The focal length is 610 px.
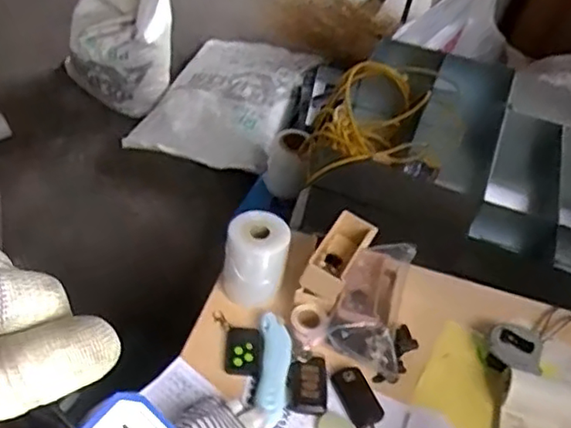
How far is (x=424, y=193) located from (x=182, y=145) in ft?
2.560

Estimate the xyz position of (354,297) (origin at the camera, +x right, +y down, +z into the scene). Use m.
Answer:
(0.082, 0.104, 0.763)

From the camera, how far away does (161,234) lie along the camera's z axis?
1.850 metres

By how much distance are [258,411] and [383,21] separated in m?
2.043

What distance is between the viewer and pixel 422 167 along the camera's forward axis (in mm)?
1486

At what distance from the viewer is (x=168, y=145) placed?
5.992 ft

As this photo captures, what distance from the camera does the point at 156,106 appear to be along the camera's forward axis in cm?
185.6

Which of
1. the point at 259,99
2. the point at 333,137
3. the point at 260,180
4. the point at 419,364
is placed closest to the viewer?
the point at 419,364

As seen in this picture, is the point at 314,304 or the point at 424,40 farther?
the point at 424,40

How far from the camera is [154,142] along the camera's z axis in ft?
5.938

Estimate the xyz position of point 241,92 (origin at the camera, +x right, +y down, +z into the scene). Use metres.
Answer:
(-0.139, -0.367, 1.881)

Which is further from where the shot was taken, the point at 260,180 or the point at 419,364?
the point at 260,180

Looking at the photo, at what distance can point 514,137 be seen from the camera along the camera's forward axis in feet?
5.583

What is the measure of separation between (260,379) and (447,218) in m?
0.846

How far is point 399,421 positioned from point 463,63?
119.9cm

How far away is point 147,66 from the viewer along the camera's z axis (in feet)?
5.841

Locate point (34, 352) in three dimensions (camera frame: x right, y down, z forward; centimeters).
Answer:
(-6.9, 3.8, 16.0)

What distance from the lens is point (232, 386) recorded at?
2.205 feet

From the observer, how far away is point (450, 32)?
1939 mm

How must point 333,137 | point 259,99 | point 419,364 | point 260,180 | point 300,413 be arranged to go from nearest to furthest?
point 300,413
point 419,364
point 333,137
point 260,180
point 259,99

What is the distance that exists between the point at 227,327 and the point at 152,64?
1.239 metres

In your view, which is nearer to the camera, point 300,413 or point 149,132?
point 300,413

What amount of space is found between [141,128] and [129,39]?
26.1 centimetres
